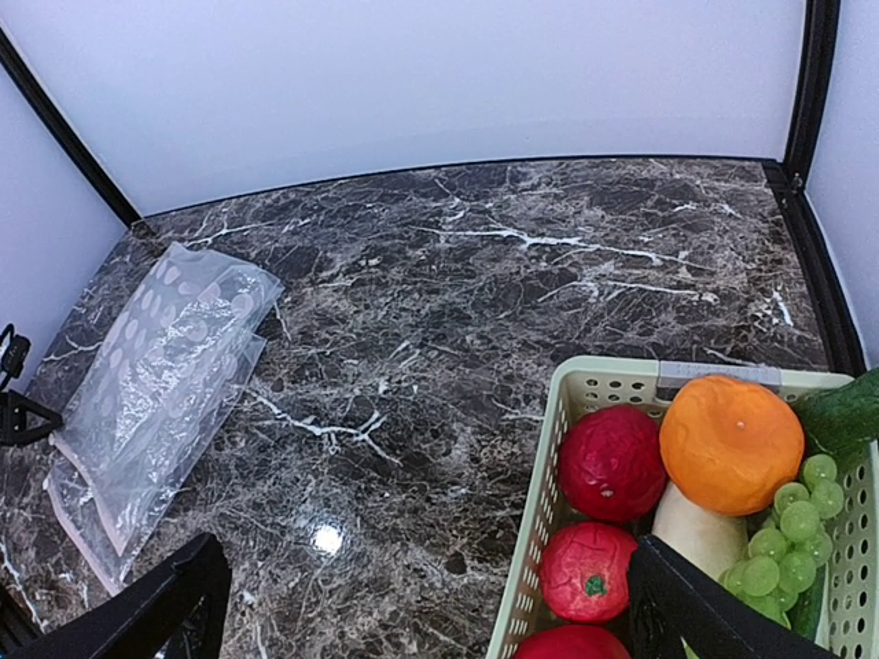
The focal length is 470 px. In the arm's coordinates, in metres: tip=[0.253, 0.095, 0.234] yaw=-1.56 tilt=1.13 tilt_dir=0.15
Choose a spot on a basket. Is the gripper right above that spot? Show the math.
Basket: at (587, 385)
Going straight down, the gripper lands at: (509, 609)
Error right in the image: about 0.056 m
Error up in the image: about 0.131 m
Image right, in the arm's axes = (cos(yaw), sin(yaw)) = (cos(-1.56), sin(-1.56)) = (0.011, -1.000)
Image up, in the arm's axes = (-sin(yaw), cos(yaw)) = (1.000, 0.011)
Move = error right * image right + error up * image up = 0.056 * (0.011, -1.000) + 0.131 * (1.000, 0.011) = (0.132, -0.055) m
Target = tip + move = (0.253, 0.095) + (0.132, -0.055) = (0.385, 0.040) m
Distance to move = sqrt(0.132^2 + (-0.055)^2) = 0.143 m
Lined up (within 0.02 m)? 0.143 >= 0.02, so no
